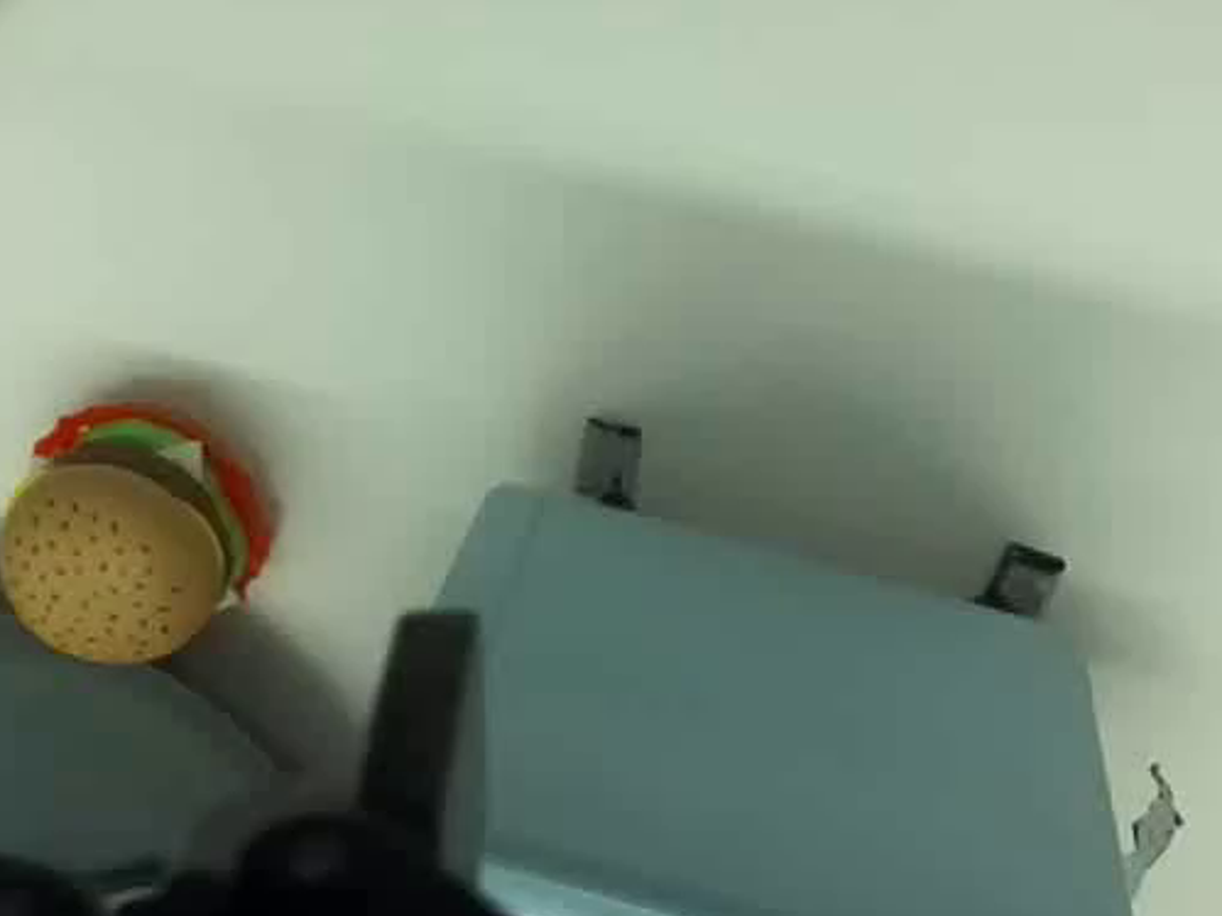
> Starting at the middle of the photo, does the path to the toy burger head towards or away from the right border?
Away from
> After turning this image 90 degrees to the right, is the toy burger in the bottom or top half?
Top
